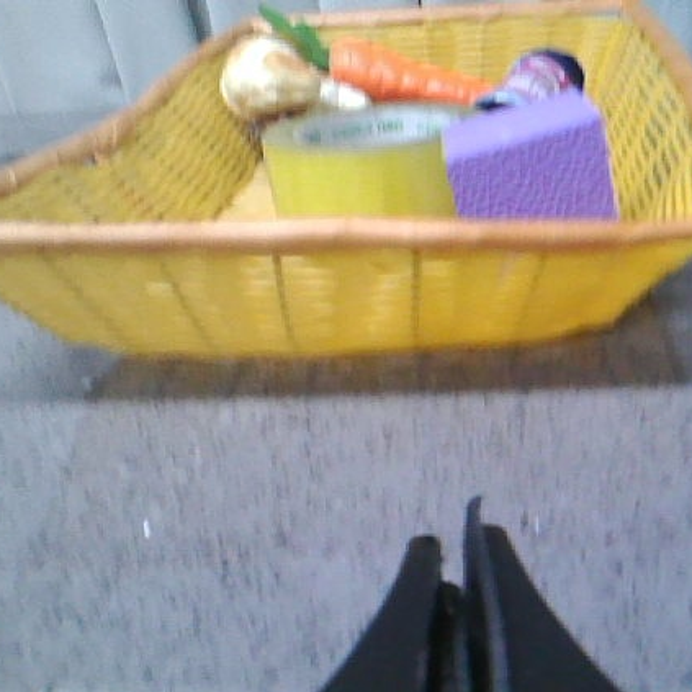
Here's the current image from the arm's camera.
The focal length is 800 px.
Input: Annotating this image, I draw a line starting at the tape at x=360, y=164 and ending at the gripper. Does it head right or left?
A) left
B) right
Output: B
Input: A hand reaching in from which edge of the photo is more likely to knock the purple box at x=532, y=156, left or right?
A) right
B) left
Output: A
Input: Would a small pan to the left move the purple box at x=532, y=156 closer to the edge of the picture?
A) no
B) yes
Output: B
